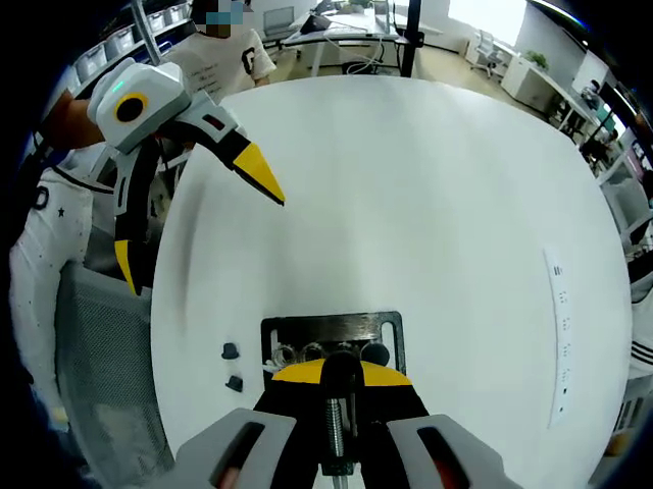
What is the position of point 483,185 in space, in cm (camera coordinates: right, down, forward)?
(21.4, -10.6, 24.9)

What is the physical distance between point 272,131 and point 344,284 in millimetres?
271

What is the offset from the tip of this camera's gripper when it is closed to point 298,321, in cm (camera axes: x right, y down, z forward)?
(-3.3, -1.3, 3.6)

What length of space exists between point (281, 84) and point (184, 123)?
39.0 cm

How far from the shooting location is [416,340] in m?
0.192

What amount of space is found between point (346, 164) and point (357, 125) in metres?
0.092

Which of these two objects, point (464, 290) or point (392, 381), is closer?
point (392, 381)

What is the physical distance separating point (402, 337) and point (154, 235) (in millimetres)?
437

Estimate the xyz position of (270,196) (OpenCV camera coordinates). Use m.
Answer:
(-0.044, -0.043, 0.139)

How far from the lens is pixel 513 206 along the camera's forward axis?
0.237m

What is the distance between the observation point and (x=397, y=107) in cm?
31.1

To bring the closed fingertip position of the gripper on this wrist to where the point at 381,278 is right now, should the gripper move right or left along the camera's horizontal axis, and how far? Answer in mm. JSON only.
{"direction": "right", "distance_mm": 41}

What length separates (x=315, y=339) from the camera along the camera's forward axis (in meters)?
0.154

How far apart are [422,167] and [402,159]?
1.19 inches

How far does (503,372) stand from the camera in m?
0.169

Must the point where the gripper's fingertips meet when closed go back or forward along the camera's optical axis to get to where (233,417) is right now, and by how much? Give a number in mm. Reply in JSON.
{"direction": "back", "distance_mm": 78}

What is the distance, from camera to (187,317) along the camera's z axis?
208mm

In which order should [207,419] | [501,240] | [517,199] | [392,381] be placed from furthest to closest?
1. [517,199]
2. [501,240]
3. [207,419]
4. [392,381]

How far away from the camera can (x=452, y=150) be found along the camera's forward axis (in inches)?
10.71

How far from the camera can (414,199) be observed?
0.243m

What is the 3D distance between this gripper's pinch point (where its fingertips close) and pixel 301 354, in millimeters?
36

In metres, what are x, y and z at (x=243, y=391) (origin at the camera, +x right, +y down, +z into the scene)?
(-0.097, 0.140, 0.181)

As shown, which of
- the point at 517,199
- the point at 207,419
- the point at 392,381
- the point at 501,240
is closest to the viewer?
the point at 392,381

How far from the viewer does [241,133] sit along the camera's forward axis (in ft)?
0.413

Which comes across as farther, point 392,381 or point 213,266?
point 213,266

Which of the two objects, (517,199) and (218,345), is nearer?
(218,345)

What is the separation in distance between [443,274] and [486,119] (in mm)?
393
